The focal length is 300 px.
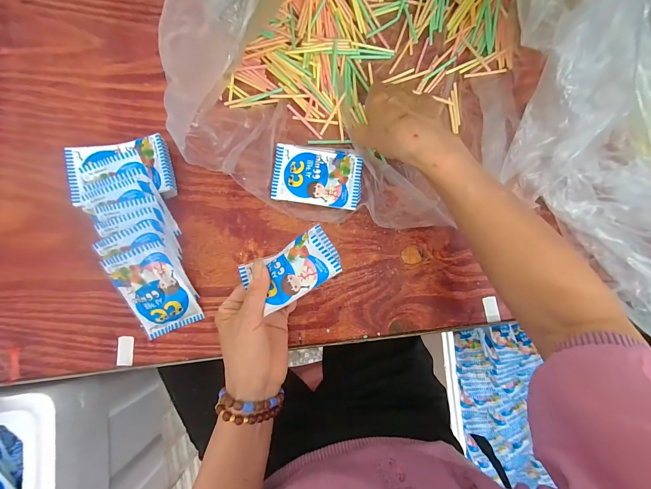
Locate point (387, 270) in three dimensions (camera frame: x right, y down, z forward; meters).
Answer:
(0.077, 0.033, 0.369)

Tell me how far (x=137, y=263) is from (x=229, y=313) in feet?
0.39

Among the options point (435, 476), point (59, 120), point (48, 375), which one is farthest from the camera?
point (59, 120)

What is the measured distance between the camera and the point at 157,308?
334 mm

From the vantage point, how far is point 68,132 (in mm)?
367

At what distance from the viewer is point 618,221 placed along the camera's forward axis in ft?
1.13

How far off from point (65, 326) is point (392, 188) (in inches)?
16.47

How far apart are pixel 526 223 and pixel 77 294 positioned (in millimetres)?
483

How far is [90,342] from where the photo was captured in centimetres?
34.3

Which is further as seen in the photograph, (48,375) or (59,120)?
(59,120)

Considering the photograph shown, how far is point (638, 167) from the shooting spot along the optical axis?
0.36 m

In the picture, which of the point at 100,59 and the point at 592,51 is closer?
the point at 592,51

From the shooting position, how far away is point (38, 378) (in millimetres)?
330

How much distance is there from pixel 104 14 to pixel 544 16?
54.7cm

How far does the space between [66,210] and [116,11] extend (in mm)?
288

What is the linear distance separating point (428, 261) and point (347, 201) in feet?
0.42

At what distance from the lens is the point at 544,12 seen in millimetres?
308

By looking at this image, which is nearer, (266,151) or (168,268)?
(168,268)

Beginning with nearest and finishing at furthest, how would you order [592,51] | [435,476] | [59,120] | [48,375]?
[435,476] → [592,51] → [48,375] → [59,120]

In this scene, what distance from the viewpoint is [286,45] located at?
395 millimetres

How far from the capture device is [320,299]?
0.36 metres

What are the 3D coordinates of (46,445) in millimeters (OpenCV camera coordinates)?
(-294, 212, 312)

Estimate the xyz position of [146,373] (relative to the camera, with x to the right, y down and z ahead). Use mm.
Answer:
(-293, 211, 485)
